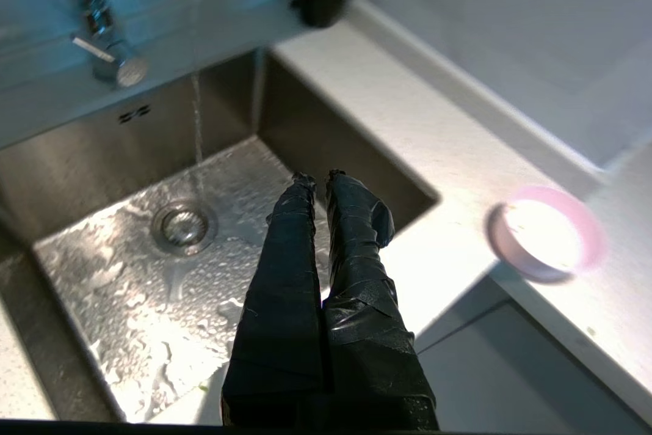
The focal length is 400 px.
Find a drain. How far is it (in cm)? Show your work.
Pixel: (183, 220)
Edges: (152, 228), (216, 228)
Span in the image = 216 - 152 = 64 px
Actual span ≈ 11.0 cm
Distance from the camera = focal length × actual span / span in the image = 400 × 11.0 / 64 = 68.8 cm
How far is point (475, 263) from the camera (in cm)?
47.8
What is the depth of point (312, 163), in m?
0.718
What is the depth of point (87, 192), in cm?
64.4
